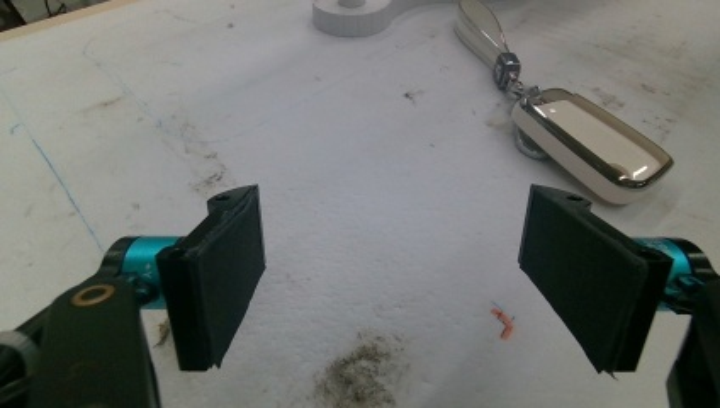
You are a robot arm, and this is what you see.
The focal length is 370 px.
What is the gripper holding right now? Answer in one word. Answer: Nothing
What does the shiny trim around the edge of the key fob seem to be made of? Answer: The trim seems to be made of polished metal or chrome-coated plastic.
Compute the depth of point (192, 361) in camera coordinates. Give it in centimeters. Reply in plain English. Answer: 7.2 cm or so.
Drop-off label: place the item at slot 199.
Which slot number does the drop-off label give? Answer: The label gives slot 199.
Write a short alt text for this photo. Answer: An open robot gripper with black fingers over a smudged white surface, with a cream and silver key fob lying nearby.
